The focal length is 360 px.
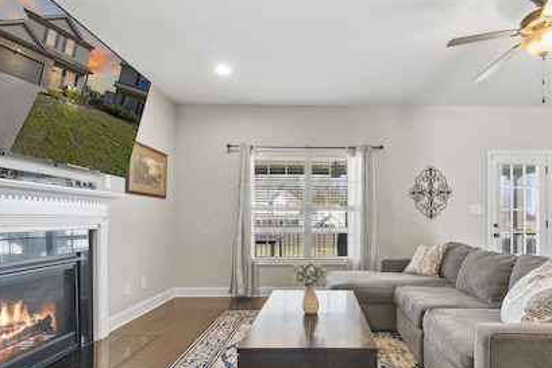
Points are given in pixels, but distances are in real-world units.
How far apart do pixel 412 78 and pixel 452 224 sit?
217 centimetres

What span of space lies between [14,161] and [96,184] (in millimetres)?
871

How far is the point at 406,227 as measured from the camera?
4.96 meters

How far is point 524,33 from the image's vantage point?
7.71ft

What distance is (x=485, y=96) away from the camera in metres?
4.58

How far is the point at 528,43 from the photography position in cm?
238

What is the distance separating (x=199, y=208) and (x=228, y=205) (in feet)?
1.39

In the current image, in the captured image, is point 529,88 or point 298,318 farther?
point 529,88

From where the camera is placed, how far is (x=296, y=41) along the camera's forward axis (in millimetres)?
3375

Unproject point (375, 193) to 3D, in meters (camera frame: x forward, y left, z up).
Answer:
(5.00, -1.43, -0.14)

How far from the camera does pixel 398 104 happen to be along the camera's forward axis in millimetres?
5056

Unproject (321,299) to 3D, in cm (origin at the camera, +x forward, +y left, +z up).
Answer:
(282, -38, -93)

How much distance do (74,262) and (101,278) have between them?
1.02 feet

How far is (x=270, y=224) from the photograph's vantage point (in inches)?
207

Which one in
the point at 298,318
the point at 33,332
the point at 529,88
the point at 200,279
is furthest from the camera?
the point at 200,279

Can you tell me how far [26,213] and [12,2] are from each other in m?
1.33

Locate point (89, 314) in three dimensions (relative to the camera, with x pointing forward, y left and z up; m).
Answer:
(3.45, 1.64, -1.19)

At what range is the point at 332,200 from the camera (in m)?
5.18

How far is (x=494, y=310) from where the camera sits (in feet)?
7.66

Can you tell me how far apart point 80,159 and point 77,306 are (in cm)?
128

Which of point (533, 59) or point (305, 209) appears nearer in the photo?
point (533, 59)

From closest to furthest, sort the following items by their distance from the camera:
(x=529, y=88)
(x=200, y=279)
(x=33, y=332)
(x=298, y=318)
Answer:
(x=298, y=318) < (x=33, y=332) < (x=529, y=88) < (x=200, y=279)

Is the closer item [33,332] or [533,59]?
[33,332]
